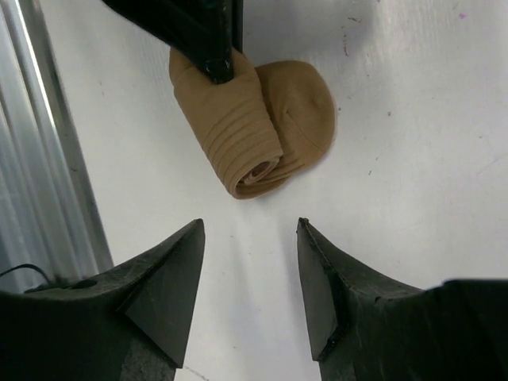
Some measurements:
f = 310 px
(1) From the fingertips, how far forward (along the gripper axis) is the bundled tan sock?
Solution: about 6.2 cm
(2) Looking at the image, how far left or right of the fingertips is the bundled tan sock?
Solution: 0.7 cm right
